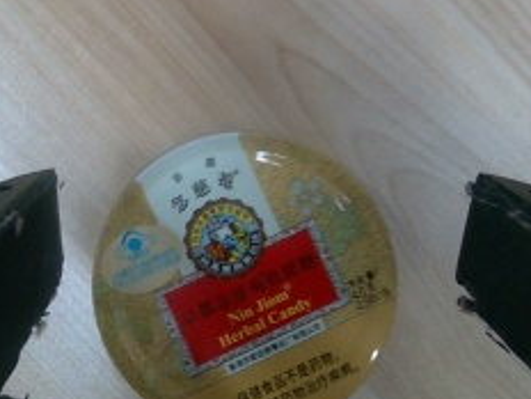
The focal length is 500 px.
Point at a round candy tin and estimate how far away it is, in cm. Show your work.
Position in the image: (246, 274)
Edge pixels: (94, 284), (394, 284)
Apparent size = 394 - 94 = 300 px
Actual size ≈ 6.9 cm
Depth = focal length · actual size / apparent size = 500 · 6.9 / 300 = 11.5 cm
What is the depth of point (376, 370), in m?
0.14
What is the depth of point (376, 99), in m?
0.14
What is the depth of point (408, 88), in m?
0.14
